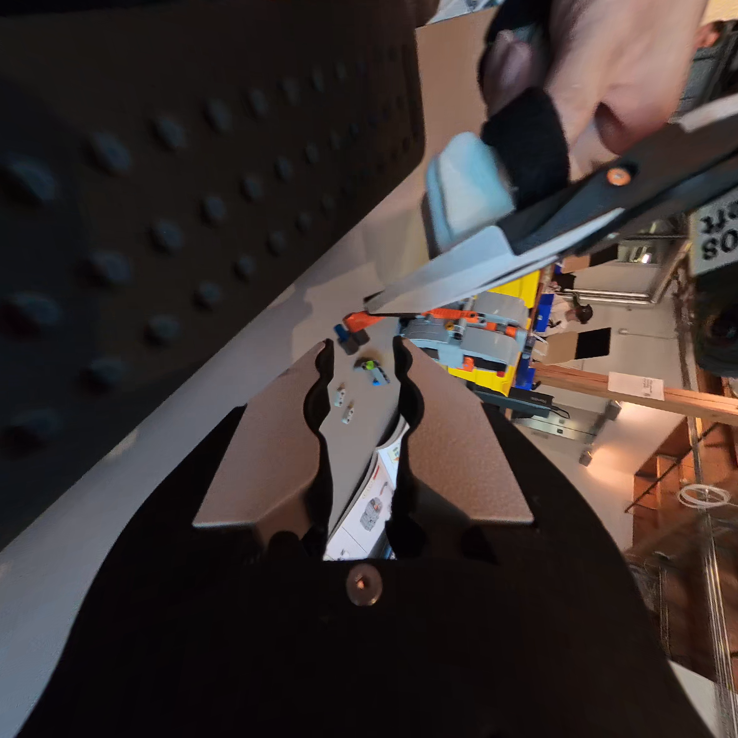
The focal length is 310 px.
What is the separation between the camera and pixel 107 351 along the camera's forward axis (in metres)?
0.097

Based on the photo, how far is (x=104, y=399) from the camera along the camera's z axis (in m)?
0.100

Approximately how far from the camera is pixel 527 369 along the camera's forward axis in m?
2.180

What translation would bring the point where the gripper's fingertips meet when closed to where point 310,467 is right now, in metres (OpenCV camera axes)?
(-0.012, 0.037, -0.079)

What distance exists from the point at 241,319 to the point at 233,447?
77 millimetres

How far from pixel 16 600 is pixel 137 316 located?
107mm

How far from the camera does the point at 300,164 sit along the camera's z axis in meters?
0.148

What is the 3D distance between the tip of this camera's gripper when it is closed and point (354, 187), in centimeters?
10.2

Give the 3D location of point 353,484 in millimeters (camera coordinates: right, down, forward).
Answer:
(-16, 117, 315)

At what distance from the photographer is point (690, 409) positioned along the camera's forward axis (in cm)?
292.3

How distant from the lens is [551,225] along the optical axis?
108 millimetres

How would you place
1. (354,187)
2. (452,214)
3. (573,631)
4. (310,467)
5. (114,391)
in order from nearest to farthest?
(573,631) < (310,467) < (114,391) < (452,214) < (354,187)

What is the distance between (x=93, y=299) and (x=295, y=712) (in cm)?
11.0

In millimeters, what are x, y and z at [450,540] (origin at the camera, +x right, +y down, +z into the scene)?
(16, 33, 60)

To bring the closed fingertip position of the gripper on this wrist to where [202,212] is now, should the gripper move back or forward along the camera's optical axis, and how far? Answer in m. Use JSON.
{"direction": "back", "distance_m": 0.040}

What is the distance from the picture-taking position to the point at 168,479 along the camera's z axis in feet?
0.236

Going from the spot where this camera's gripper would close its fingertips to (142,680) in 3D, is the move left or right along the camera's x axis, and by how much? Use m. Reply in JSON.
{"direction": "left", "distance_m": 0.028}

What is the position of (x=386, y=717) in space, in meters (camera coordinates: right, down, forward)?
(0.002, 0.043, 0.038)

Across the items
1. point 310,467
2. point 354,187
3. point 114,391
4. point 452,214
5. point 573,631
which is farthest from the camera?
point 354,187

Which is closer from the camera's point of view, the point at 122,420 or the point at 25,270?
the point at 25,270

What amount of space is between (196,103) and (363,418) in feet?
0.815

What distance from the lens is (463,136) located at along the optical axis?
0.125 meters

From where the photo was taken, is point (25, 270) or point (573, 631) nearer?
point (573, 631)

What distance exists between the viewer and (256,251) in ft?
0.448

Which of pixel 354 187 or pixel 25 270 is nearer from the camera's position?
pixel 25 270

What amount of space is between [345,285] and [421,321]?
10.8cm

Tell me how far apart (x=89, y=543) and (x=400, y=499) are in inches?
5.16
